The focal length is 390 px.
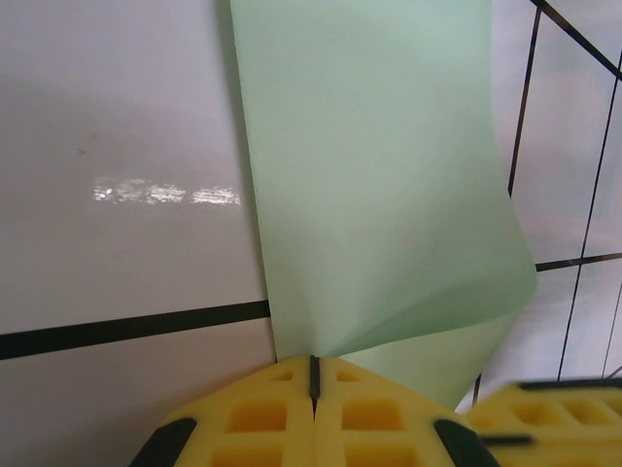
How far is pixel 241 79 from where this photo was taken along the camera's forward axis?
7.2 cm

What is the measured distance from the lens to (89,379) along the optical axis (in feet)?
0.211

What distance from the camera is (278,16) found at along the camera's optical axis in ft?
0.245

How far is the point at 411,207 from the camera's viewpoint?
0.362 feet

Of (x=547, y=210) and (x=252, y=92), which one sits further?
(x=547, y=210)

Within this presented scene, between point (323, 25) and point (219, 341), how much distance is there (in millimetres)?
70

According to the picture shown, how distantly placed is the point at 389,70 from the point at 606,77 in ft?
0.538

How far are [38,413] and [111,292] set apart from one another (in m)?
0.022

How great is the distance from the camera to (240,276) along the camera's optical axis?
0.260 feet

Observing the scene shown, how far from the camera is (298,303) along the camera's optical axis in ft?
0.295

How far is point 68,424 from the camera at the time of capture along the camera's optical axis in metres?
0.064

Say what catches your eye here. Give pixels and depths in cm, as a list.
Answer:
- paper (369, 175): 9.8 cm

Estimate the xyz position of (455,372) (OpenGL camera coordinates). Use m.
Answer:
(0.053, -0.050, -0.140)

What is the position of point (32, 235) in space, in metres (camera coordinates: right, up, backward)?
(-0.041, 0.000, -0.056)

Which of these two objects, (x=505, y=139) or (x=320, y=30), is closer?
(x=320, y=30)

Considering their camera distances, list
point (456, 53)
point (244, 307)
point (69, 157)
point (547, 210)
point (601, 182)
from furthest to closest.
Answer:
point (601, 182) → point (547, 210) → point (456, 53) → point (244, 307) → point (69, 157)

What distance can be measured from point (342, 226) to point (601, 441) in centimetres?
7.4

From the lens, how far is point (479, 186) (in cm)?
13.2
